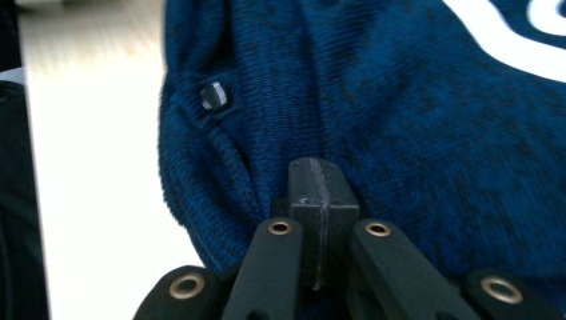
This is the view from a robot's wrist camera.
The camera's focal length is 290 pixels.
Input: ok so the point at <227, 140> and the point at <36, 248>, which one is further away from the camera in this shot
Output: The point at <36, 248> sits farther back.
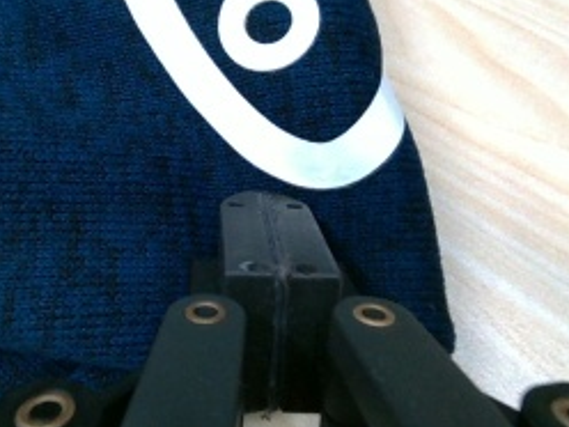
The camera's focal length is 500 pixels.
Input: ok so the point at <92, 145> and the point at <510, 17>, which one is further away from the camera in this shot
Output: The point at <510, 17> sits farther back.
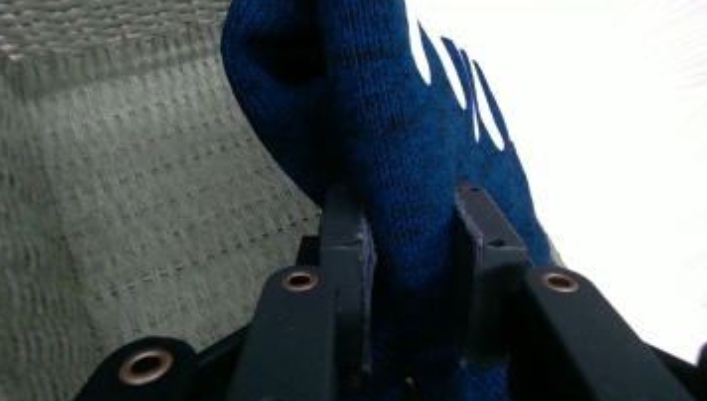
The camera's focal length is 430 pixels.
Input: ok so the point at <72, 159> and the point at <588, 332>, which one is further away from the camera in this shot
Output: The point at <72, 159> sits farther back.
